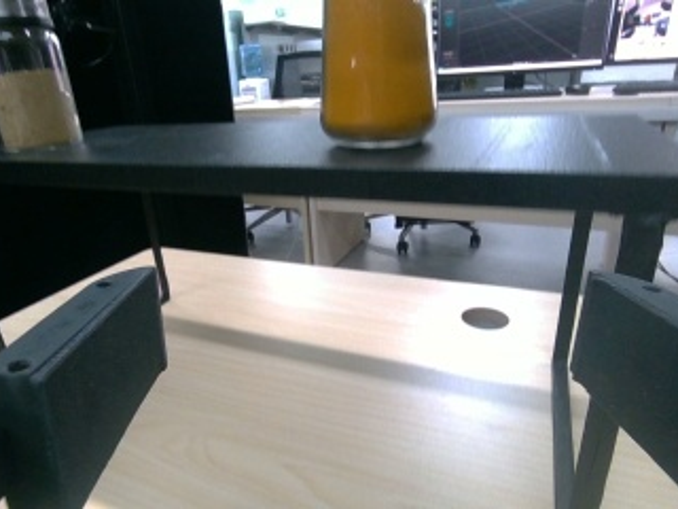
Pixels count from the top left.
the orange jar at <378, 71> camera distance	23 centimeters
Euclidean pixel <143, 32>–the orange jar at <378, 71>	151 centimeters
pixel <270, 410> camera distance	33 centimeters
